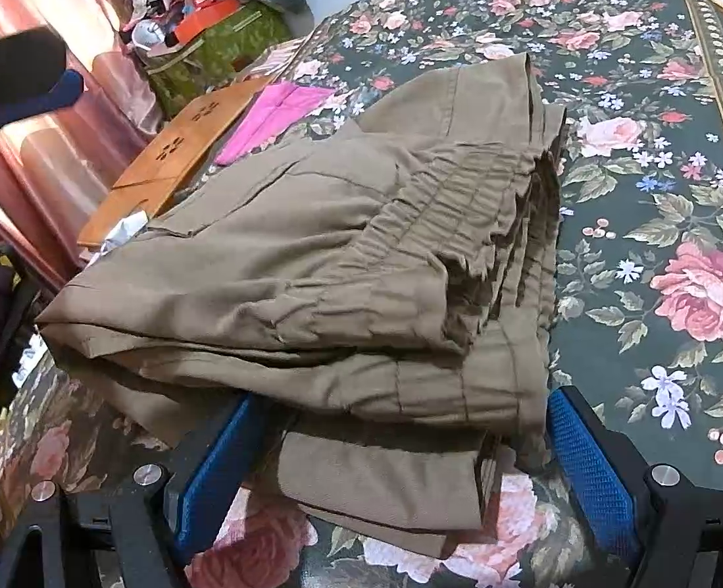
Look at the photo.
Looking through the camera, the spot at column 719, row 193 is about 0.158 m away.
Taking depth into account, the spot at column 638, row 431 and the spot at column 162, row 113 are 2.105 m apart.
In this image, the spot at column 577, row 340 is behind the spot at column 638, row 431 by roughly 0.042 m.
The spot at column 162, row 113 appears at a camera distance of 1.671 m.
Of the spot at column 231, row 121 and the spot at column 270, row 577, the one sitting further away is the spot at column 231, row 121.
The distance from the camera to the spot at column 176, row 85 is 1.540 m.
